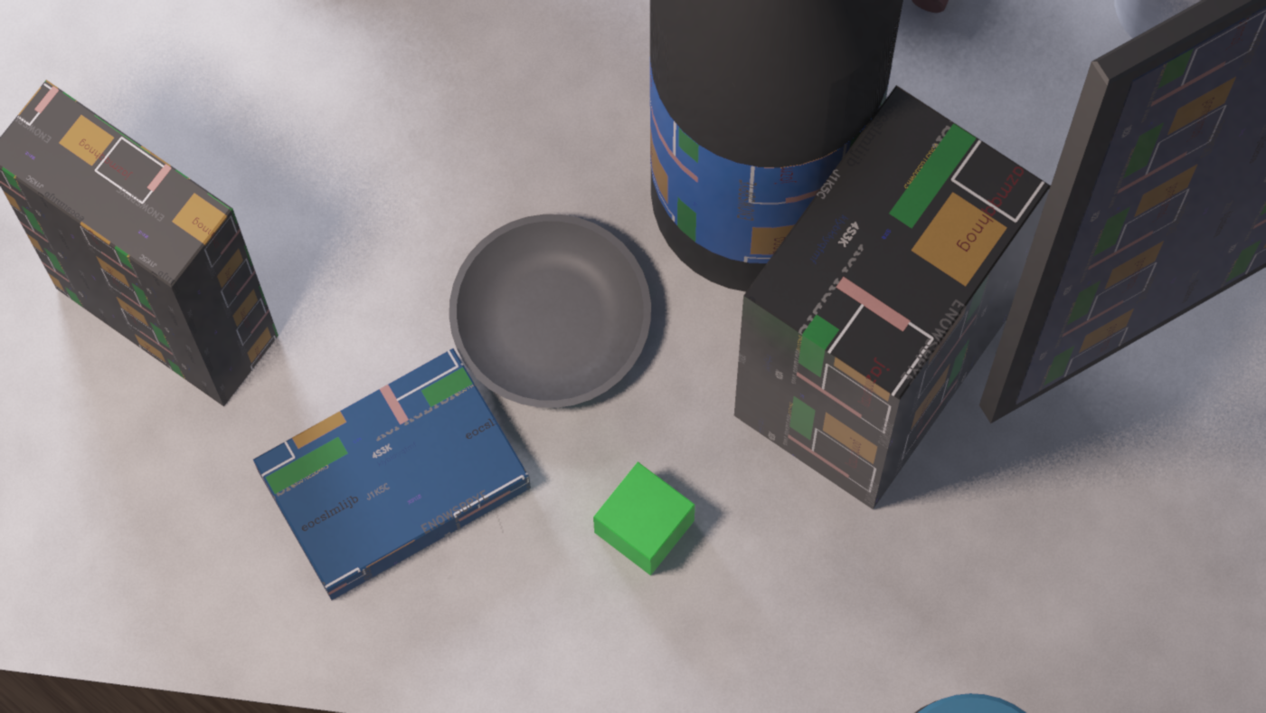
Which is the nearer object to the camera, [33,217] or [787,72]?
[787,72]

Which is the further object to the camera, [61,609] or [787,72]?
[61,609]

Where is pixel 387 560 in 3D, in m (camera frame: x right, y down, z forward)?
(-0.095, 0.079, 1.413)

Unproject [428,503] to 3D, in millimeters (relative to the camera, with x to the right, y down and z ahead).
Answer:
(-80, 57, 1411)

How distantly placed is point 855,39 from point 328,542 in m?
0.319

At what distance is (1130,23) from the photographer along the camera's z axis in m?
1.470

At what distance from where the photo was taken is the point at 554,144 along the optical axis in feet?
4.837

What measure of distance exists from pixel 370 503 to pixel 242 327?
8.4 cm

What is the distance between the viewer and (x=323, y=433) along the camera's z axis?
1419 millimetres

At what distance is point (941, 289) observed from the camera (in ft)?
4.208

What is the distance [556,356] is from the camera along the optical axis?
4.743 ft

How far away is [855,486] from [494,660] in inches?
6.16

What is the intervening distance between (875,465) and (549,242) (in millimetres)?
174

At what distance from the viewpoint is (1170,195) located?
1.123 metres

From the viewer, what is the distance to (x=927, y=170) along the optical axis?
129.5cm

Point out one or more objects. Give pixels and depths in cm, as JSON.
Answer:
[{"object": "box", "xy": [884, 295], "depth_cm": 128.2}]

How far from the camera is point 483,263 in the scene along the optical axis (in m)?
1.449

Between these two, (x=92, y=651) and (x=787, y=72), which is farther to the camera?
(x=92, y=651)
